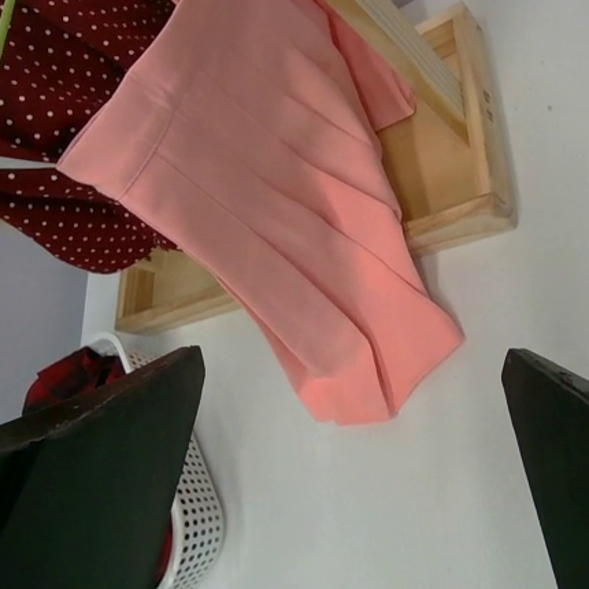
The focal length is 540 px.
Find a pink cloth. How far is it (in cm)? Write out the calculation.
Location: (233, 139)
Edges: (151, 46), (457, 344)
Span in the image = √((457 − 151)² + (344 − 46)²) = 427 px
Physical span ≈ 35.0 cm
Distance from the camera = focal length × physical span ÷ span in the image = 540 × 35.0 ÷ 427 = 44.3 cm
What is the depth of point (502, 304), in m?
0.490
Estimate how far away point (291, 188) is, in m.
0.458
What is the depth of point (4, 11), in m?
0.308
